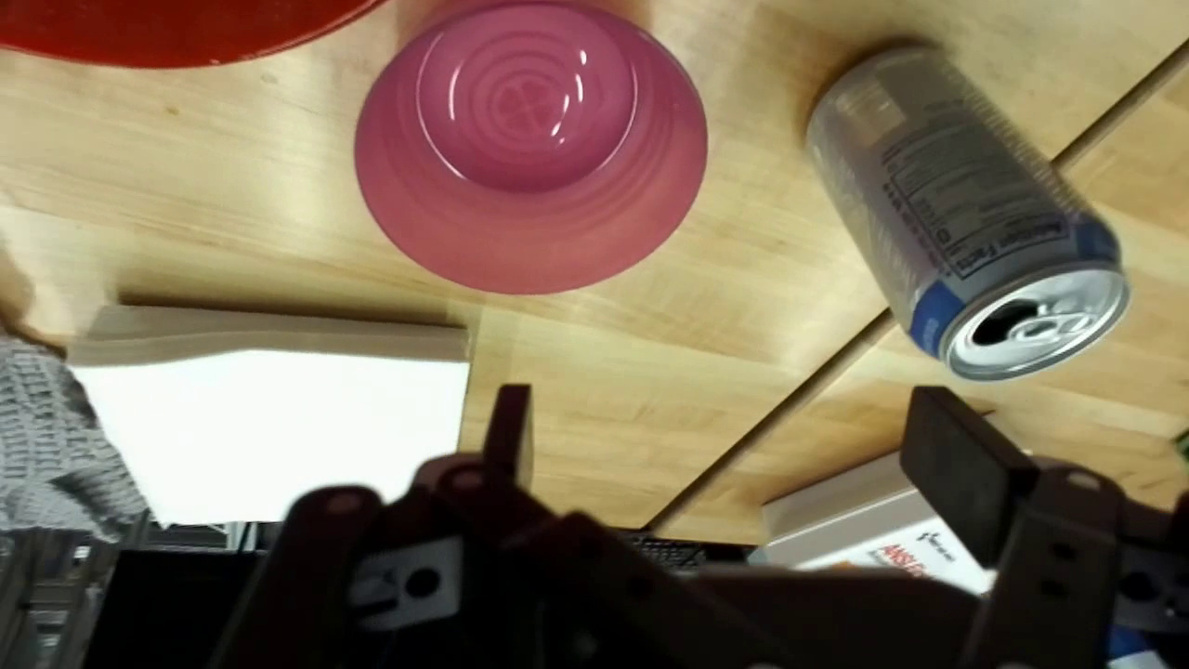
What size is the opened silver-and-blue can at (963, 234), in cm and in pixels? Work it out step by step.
Physical size: about 12.8 cm
Opposite edges: (827, 91), (1077, 353)
Size in the image = sqrt((1077 - 827)^2 + (353 - 91)^2) = 362 px
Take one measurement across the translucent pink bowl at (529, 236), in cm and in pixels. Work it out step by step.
Physical size: about 11.6 cm
Opposite edges: (355, 147), (707, 147)
Size in the image = 707 - 355 = 352 px
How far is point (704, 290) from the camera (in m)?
0.361
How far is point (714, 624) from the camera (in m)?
0.074
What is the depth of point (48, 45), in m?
0.197
